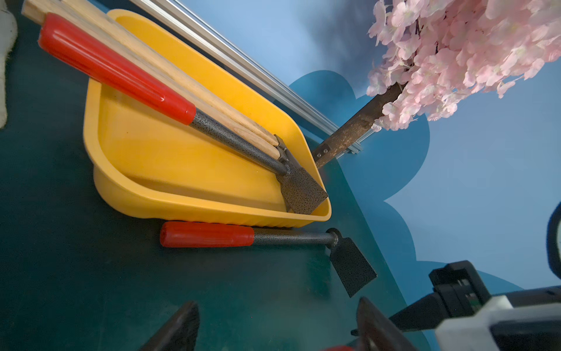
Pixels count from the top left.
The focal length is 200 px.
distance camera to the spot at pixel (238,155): 34.9 centimetres
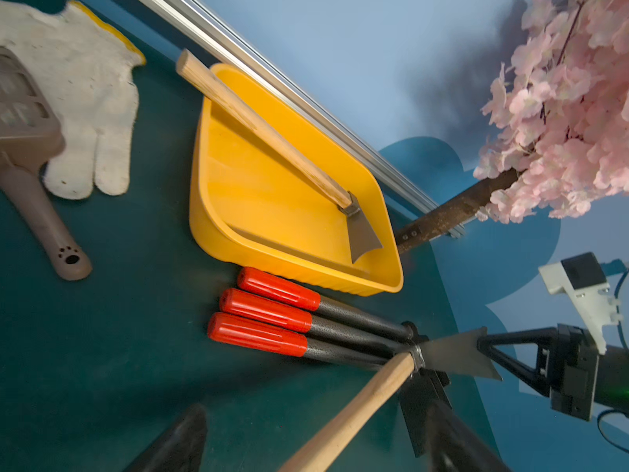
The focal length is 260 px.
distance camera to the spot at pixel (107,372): 19.1 centimetres
